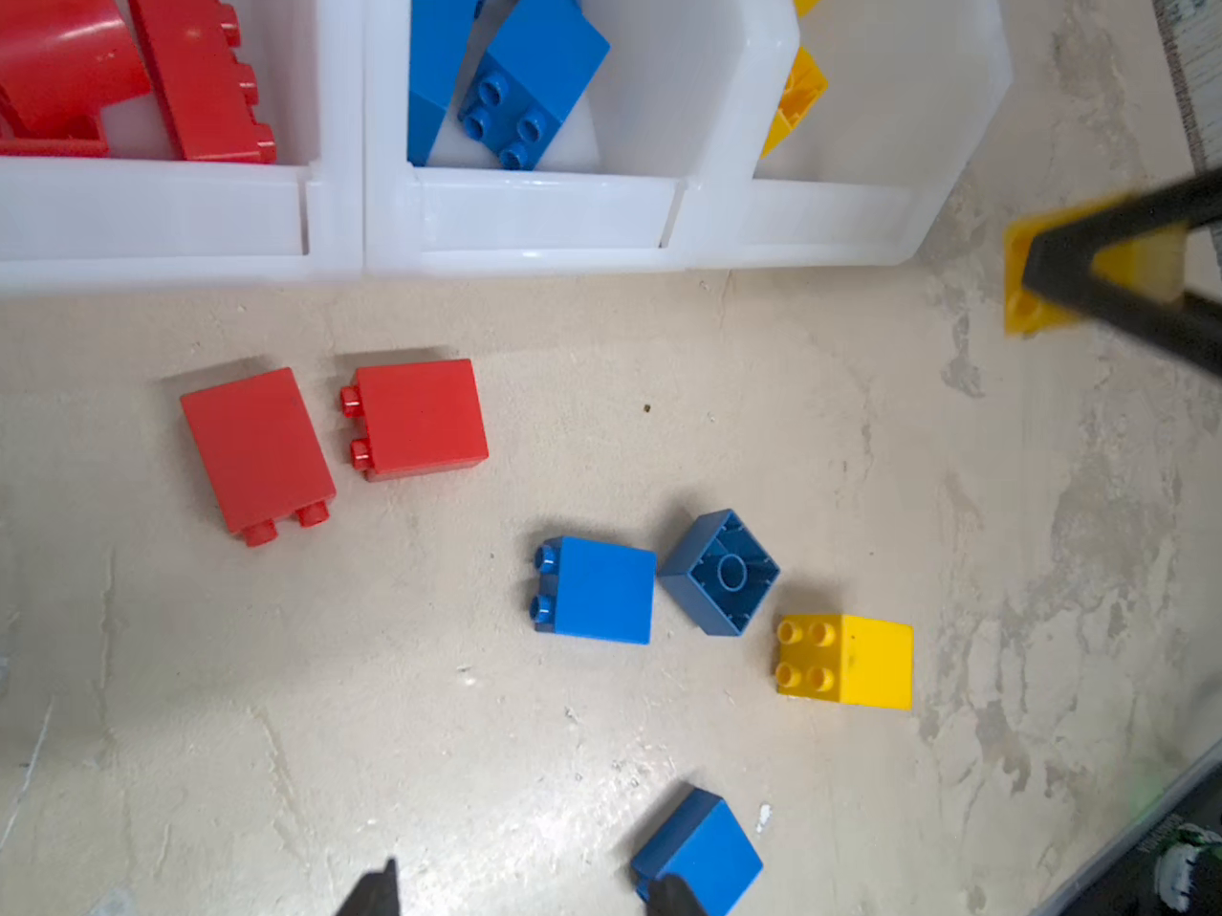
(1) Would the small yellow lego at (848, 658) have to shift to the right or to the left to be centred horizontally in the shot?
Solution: left
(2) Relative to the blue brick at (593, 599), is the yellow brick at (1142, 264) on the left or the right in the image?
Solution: right
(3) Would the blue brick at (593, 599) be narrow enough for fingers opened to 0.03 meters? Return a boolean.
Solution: false
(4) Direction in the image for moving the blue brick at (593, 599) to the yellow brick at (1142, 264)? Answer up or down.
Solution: up
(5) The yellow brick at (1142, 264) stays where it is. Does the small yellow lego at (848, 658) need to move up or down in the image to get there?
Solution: up
